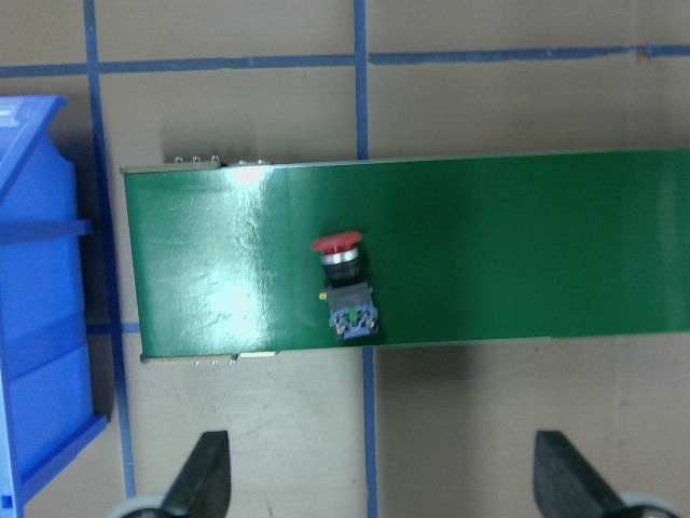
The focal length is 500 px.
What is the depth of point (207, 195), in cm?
38.9
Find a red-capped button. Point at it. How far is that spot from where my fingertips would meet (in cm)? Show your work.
Where the fingertips would meet: at (386, 440), depth ≈ 16.0 cm
Red-capped button: at (336, 243), depth ≈ 38.7 cm
Ahead = object depth − fingertip depth = 38.7 − 16.0 = 22.7 cm
Right of the fingertips ≈ -2.2 cm
Down from the fingertips ≈ -7.0 cm
Total distance = √(ahead² + right² + down²) = √(22.7² + (-2.2)² + (-7.0)²) = 23.9 cm
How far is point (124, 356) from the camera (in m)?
0.482
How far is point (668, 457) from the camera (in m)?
0.493
